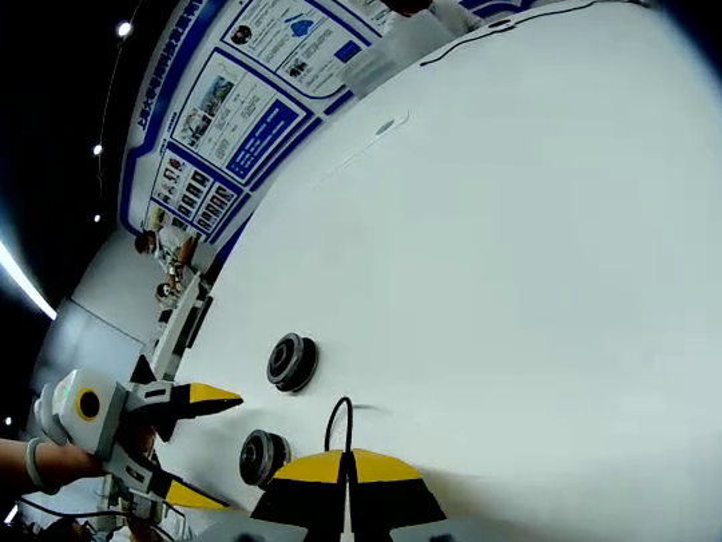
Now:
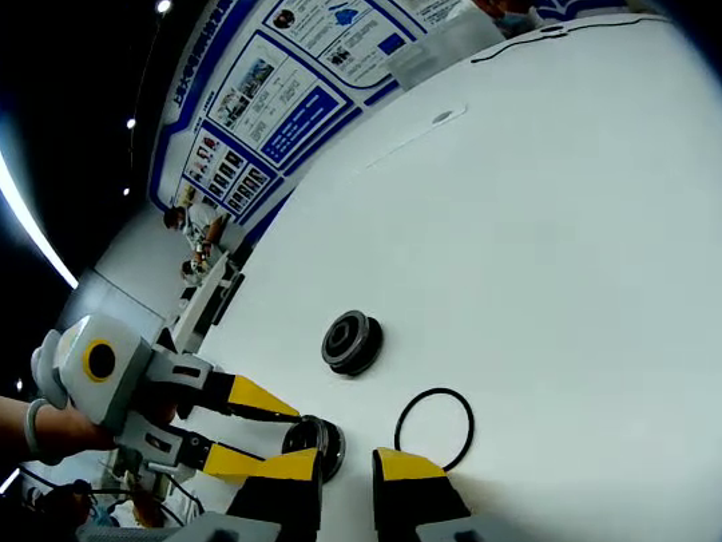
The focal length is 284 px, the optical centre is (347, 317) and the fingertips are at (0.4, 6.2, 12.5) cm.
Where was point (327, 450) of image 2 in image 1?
[272, 461]
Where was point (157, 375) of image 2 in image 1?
[134, 405]
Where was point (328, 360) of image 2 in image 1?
[271, 380]
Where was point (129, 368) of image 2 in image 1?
[110, 408]
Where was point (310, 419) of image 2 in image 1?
[258, 433]
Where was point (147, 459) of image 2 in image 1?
[129, 487]
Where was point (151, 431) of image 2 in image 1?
[129, 463]
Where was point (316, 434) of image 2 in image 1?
[262, 447]
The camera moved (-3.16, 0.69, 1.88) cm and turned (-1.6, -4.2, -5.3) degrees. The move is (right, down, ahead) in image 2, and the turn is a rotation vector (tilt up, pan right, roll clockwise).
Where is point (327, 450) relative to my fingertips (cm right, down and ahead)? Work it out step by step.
Match in image 1: (272, 461)
Lens distortion: too large to triangulate
Depth ≈ 14.7 cm
Right of the camera ≈ -1.2 cm
Down from the camera ≈ 7.4 cm
From the fingertips = (right, down, depth) - fingertips = (-1.2, 7.4, 14.7) - (0.4, 6.2, 12.5) = (-1.6, 1.2, 2.2) cm
Between the fingers? no
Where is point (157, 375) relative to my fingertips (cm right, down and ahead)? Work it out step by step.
Match in image 1: (134, 405)
Lens distortion: too large to triangulate
Depth ≈ 17.0 cm
Right of the camera ≈ -13.9 cm
Down from the camera ≈ 4.2 cm
From the fingertips = (right, down, depth) - fingertips = (-13.9, 4.2, 17.0) - (0.4, 6.2, 12.5) = (-14.3, -2.0, 4.5) cm
Between the fingers? no
